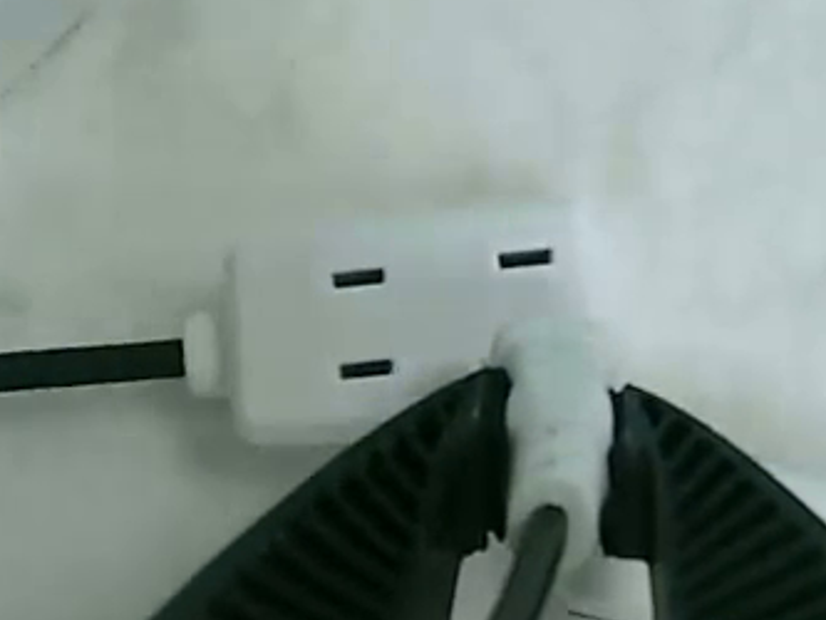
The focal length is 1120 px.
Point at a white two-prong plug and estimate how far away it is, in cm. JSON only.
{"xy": [556, 390], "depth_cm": 13.1}
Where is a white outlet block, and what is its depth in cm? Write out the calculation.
Location: (393, 333)
Edge pixels: (183, 363), (572, 285)
Span in pixels = √((572 - 183)² + (363 - 285)²) = 397 px
Physical span ≈ 5.7 cm
Depth = focal length · physical span / span in pixels = 1120 · 5.7 / 397 = 16.1 cm
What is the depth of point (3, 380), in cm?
16.2
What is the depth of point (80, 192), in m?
0.171
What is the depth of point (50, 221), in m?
0.170
